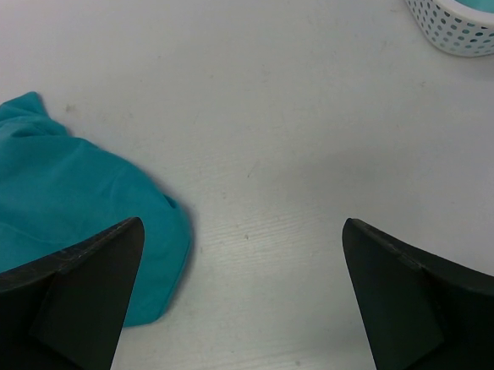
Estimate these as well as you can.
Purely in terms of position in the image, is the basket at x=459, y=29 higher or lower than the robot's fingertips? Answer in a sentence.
The basket at x=459, y=29 is higher in the image.
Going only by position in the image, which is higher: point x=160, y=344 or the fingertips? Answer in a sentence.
In the image, the fingertips appear higher than point x=160, y=344.
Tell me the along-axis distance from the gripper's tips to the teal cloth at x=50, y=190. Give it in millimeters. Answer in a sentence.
Moving straight along its axis, the tool tip reaches the level of the teal cloth at x=50, y=190 after 143 mm.
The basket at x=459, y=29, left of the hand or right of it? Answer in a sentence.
Compared with the jaws, the basket at x=459, y=29 is off to the right.
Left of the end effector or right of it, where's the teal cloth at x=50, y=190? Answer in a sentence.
The side of the gripper that the teal cloth at x=50, y=190 is on is the left.
